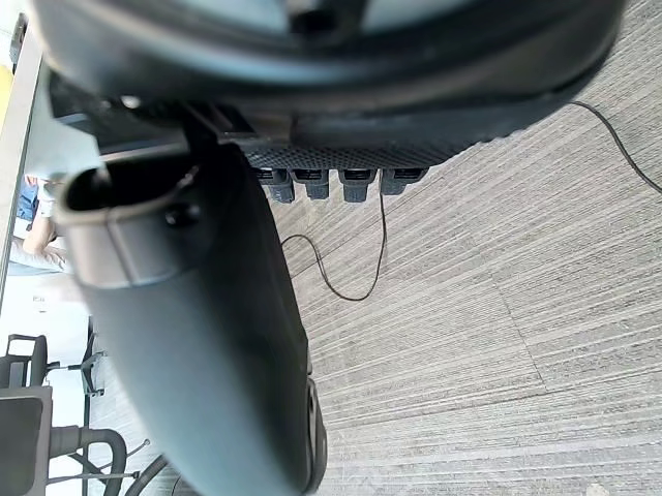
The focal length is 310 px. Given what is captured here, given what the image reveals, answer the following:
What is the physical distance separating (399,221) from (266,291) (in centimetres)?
77.3

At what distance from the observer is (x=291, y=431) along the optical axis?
0.065 meters

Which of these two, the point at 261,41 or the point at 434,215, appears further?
the point at 434,215

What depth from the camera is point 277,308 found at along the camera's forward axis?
6.3 centimetres

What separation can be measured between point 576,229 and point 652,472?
39.1cm

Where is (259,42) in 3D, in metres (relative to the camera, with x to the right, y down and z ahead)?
(-0.010, -0.027, 0.040)

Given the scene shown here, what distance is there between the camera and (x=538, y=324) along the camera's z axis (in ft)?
1.894

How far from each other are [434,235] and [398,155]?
0.696 meters

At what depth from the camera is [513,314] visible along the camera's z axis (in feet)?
1.989

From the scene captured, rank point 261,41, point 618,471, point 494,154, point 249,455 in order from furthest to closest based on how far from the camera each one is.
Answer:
point 494,154 > point 618,471 > point 249,455 > point 261,41

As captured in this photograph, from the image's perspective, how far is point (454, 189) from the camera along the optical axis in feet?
2.323

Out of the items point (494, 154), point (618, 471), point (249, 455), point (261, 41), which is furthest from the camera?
point (494, 154)

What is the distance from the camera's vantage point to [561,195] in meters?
0.569

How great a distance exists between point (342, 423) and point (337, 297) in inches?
13.85

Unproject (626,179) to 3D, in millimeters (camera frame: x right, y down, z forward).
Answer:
(479, -117, 509)

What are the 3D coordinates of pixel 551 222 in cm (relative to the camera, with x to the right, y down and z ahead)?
(39.9, -5.1, 57.6)

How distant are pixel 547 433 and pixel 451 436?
0.615 feet

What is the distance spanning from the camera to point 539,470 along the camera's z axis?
554 mm

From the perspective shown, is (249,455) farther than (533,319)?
No

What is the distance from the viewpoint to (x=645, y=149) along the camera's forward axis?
496 mm

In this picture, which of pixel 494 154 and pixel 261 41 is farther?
pixel 494 154

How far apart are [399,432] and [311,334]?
387 millimetres

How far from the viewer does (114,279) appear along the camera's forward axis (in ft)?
0.156
